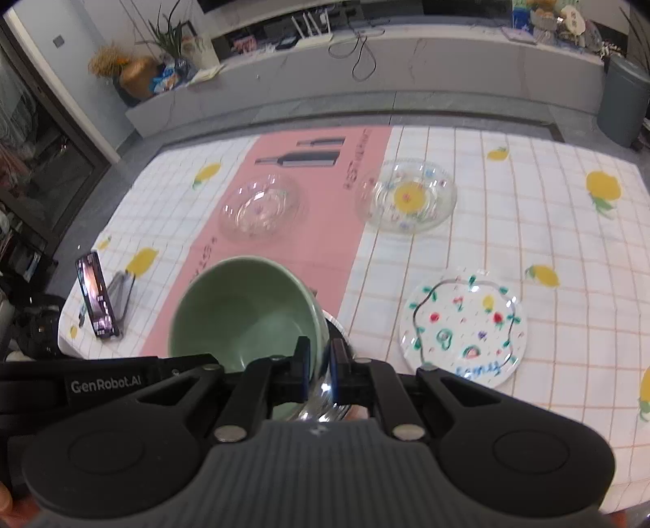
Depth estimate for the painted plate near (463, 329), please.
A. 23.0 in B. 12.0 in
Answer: B.
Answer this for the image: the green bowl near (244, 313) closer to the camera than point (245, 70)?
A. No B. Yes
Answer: B.
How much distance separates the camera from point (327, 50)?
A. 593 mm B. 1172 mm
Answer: B.
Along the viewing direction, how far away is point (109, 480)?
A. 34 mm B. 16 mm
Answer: A.
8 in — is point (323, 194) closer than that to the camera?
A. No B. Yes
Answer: A.
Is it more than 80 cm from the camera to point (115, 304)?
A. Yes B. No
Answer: B.
